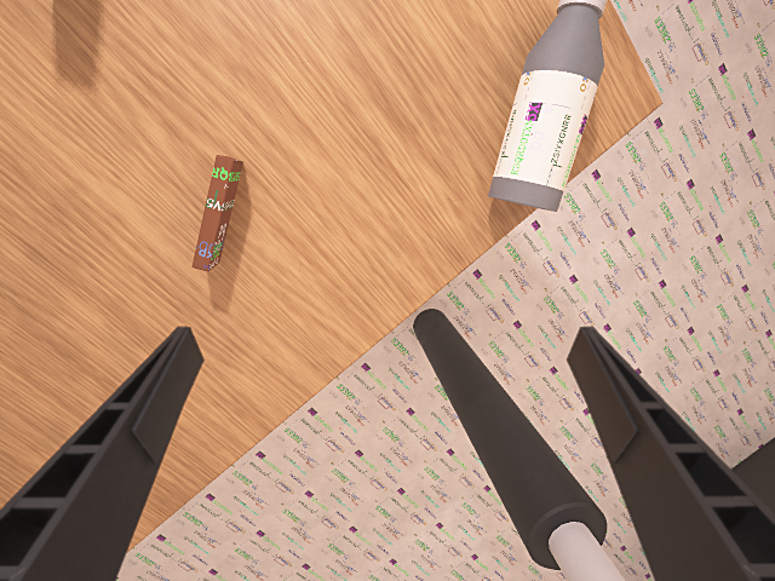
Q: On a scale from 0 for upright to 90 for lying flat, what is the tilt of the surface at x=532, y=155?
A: 58°
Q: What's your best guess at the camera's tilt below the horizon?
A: 72°
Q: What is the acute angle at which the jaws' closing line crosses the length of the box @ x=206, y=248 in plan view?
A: 72°
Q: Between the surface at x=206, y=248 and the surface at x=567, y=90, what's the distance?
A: 26.6cm
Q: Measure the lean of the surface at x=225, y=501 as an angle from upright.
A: 90°
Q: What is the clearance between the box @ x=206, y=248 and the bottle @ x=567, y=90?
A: 18.4cm
